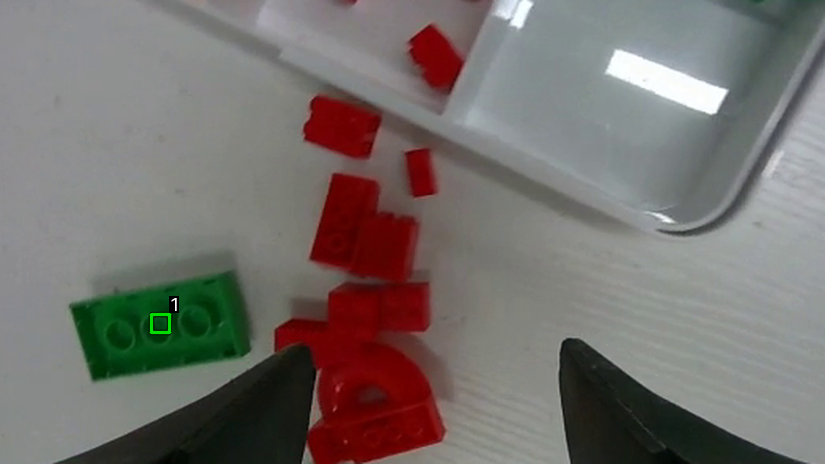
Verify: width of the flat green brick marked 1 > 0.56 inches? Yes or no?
yes
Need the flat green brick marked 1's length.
approximately 2.5 inches
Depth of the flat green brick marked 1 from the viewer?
approximately 9.1 inches
